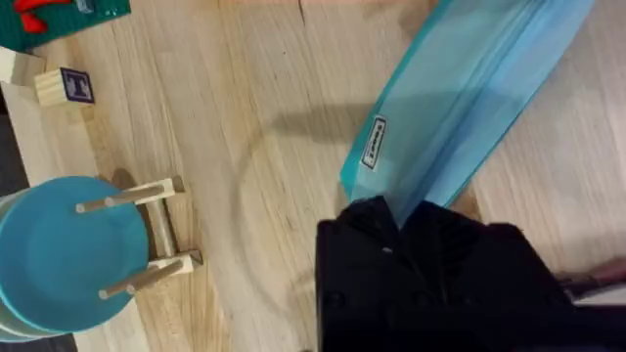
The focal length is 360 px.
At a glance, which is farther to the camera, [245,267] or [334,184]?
[245,267]

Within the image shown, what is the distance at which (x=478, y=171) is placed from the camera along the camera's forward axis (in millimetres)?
259

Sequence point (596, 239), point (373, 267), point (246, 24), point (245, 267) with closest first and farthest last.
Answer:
point (373, 267) → point (596, 239) → point (246, 24) → point (245, 267)

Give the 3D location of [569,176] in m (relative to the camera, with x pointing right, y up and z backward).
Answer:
(0.179, 0.002, -0.246)

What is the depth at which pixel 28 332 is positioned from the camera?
0.784 ft

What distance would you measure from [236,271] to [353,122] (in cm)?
16.4

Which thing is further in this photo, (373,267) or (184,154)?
(184,154)

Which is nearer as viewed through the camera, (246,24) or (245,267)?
(246,24)

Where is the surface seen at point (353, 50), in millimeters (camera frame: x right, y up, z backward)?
(33, 99, -271)

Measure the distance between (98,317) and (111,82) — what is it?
0.662 feet

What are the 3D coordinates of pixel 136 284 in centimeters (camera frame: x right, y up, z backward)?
(-12.7, -7.6, -26.1)

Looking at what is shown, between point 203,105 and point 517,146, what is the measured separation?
0.810 feet

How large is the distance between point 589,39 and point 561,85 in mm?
32

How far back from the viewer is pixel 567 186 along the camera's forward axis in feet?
0.809

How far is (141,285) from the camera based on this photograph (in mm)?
263

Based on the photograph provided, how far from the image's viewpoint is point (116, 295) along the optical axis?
0.930 feet

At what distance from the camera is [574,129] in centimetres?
24.2

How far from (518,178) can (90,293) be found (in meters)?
0.324

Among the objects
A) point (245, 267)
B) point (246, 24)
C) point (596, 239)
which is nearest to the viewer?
point (596, 239)

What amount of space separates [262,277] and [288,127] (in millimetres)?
130

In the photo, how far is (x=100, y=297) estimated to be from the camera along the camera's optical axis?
272 millimetres

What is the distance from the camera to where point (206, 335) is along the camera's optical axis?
32.8 cm

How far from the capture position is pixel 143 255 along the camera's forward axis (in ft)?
1.028
